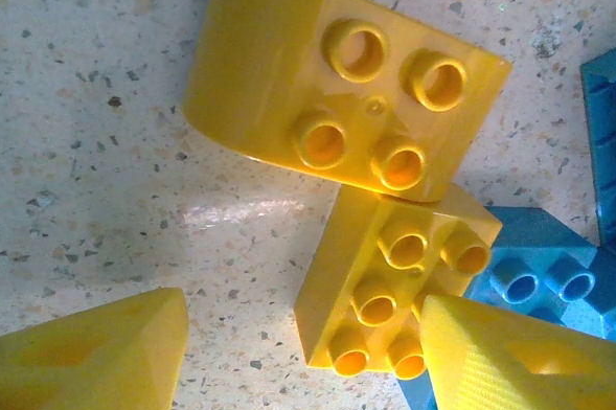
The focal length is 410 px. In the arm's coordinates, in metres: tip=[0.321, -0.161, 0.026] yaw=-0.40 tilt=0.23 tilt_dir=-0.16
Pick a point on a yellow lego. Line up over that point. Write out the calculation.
Yellow lego: pixel (316, 81)
Going straight down, the gripper lands at: (291, 268)
Error right in the image ≈ 0.001 m
Error up in the image ≈ 0.054 m
Image right, in the arm's axes = (cos(yaw), sin(yaw)) = (cos(-0.40), sin(-0.40)) = (0.921, -0.389)
Image up, in the arm's axes = (-sin(yaw), cos(yaw)) = (0.389, 0.921)
Move = error right × image right + error up × image up = 0.001 × (0.921, -0.389) + 0.054 × (0.389, 0.921) = (0.022, 0.049) m
Goal = tip + move = (0.321, -0.161) + (0.022, 0.049) = (0.343, -0.112) m
Distance to move = √(0.022² + 0.049²) = 0.054 m
Lined up before the move (within 0.02 m)? 0.054 ≥ 0.02, so no
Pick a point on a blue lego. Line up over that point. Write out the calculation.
Blue lego: pixel (607, 74)
Going straight down, the gripper lands at: (291, 268)
Error right in the image ≈ 0.074 m
Error up in the image ≈ 0.050 m
Image right, in the arm's axes = (cos(yaw), sin(yaw)) = (cos(-0.40), sin(-0.40)) = (0.921, -0.389)
Image up, in the arm's axes = (-sin(yaw), cos(yaw)) = (0.389, 0.921)
Move = error right × image right + error up × image up = 0.074 × (0.921, -0.389) + 0.050 × (0.389, 0.921) = (0.088, 0.017) m
Goal = tip + move = (0.321, -0.161) + (0.088, 0.017) = (0.409, -0.144) m
Distance to move = √(0.088² + 0.017²) = 0.090 m
Lined up before the move (within 0.02 m)? 0.090 ≥ 0.02, so no
